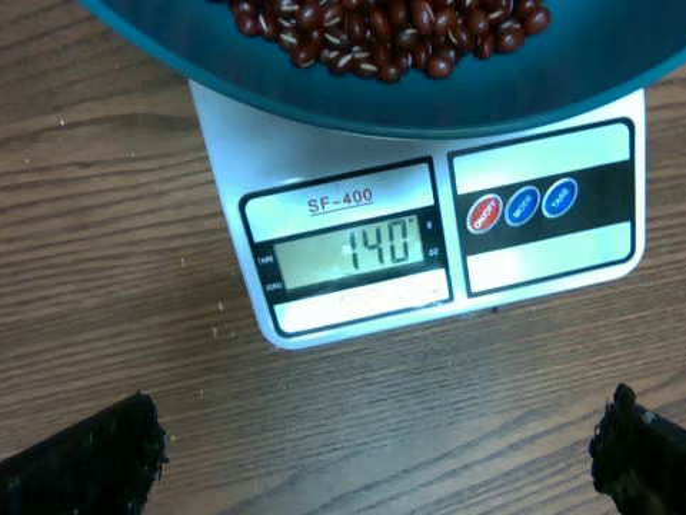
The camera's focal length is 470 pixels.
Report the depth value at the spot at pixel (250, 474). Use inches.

about 8.2 in

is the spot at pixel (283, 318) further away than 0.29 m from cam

no

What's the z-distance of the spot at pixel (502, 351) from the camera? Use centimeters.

about 19.7 cm

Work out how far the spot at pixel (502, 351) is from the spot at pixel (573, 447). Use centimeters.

about 6.1 cm

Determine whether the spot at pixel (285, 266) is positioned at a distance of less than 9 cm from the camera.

no

